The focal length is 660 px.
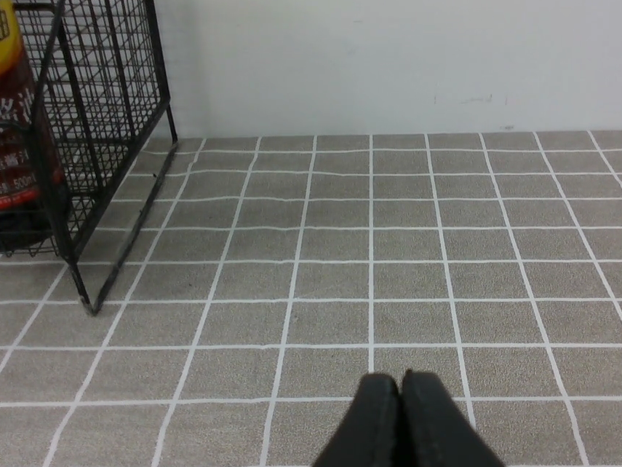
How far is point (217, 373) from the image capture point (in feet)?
1.133

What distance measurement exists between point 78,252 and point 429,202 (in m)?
0.238

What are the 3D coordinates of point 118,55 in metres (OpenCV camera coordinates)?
(-0.136, -0.127, 0.494)

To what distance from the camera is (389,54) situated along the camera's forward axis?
53.9 cm

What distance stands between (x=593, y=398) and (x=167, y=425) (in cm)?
20.6

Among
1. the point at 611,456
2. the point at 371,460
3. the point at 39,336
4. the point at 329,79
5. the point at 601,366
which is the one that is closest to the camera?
the point at 371,460

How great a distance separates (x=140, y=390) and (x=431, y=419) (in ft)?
0.889

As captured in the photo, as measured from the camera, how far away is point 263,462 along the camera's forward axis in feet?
0.970

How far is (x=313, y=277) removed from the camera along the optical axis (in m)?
0.410

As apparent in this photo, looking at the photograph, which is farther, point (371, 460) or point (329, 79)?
point (329, 79)

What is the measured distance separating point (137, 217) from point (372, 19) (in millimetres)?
236

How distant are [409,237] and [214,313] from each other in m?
0.141

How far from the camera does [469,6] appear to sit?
512 mm

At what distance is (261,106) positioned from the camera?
1.889ft

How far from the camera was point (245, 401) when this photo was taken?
32.8 centimetres

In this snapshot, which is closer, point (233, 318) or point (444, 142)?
point (233, 318)

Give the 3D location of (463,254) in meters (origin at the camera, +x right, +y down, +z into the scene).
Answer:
(0.099, 0.014, 0.421)

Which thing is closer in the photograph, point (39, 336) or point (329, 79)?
point (39, 336)

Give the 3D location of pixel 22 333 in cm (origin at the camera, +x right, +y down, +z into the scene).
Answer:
(-15.8, 5.5, 38.3)

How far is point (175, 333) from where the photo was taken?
1.227 ft

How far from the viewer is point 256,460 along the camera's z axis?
0.297 metres

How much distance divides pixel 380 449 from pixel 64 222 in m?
0.314

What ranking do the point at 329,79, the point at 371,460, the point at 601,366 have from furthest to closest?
the point at 329,79
the point at 601,366
the point at 371,460
